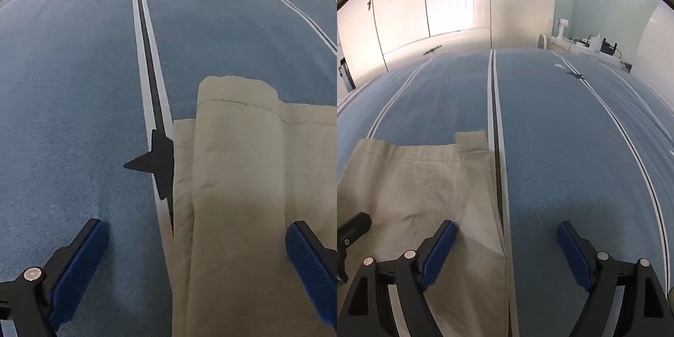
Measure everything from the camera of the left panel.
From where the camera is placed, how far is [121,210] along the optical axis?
113mm

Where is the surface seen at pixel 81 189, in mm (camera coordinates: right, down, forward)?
(-43, 11, 119)

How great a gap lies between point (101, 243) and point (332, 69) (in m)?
0.212

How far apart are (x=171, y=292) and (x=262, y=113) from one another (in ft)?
0.304

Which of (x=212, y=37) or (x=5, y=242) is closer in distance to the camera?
(x=5, y=242)

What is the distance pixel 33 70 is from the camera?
172 millimetres

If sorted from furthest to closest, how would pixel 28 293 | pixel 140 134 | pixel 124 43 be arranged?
pixel 124 43, pixel 140 134, pixel 28 293

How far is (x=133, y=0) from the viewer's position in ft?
0.760

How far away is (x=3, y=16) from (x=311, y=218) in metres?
0.404

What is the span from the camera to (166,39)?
7.30 inches

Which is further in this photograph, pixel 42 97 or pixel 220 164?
pixel 42 97

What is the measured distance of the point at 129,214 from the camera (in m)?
0.112

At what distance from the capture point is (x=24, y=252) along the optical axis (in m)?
0.102

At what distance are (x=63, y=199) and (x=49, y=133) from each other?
0.150 ft

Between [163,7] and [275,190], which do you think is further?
[163,7]

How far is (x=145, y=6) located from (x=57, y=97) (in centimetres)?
14.5

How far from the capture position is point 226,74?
16.1 centimetres

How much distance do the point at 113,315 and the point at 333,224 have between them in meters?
0.105

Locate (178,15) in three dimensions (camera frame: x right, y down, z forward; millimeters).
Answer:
(6, -144, 209)

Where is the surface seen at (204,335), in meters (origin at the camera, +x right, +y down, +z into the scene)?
(0.011, 0.059, 0.075)

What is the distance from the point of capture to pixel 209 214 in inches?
3.78

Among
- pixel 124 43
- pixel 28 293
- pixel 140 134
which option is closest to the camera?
pixel 28 293

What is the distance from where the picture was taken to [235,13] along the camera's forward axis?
8.43 inches
